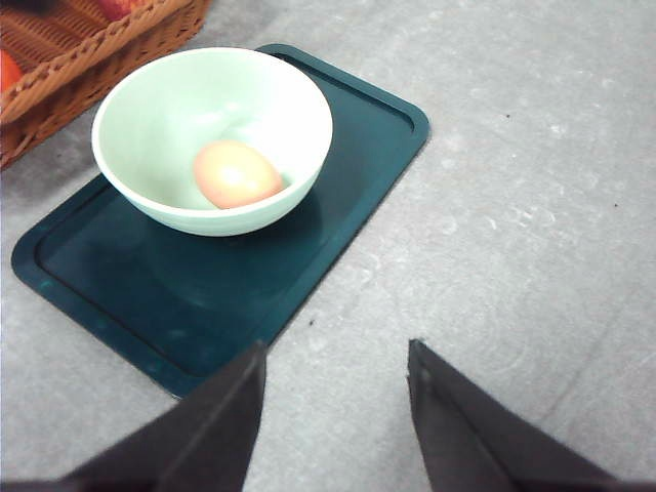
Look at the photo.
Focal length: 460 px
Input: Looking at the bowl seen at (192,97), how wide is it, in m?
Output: 0.130 m
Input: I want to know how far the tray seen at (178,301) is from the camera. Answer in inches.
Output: 10.6 in
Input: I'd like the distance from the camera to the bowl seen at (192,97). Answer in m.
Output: 0.303 m
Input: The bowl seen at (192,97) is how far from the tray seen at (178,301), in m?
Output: 0.133 m
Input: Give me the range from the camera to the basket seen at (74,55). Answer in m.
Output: 0.287 m
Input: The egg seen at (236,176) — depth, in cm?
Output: 27.3 cm
